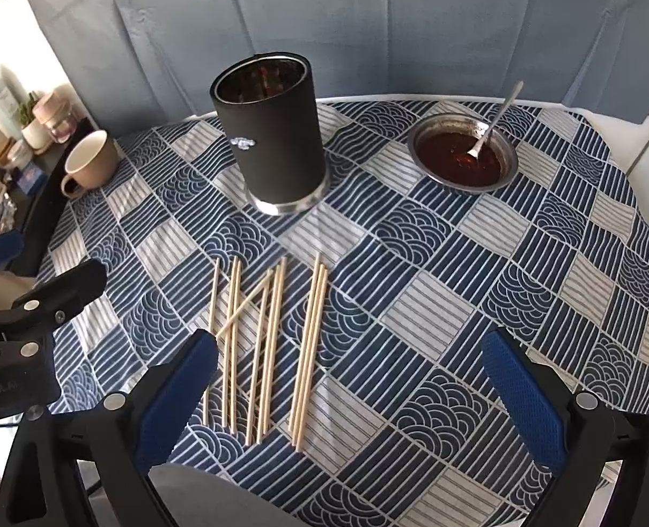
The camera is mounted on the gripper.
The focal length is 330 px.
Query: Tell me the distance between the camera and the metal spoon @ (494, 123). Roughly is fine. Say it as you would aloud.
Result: Thirty-eight centimetres.
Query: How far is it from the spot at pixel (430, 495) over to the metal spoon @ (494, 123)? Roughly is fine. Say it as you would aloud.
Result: Forty-six centimetres.
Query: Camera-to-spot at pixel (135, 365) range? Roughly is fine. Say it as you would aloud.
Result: Thirty-three centimetres.
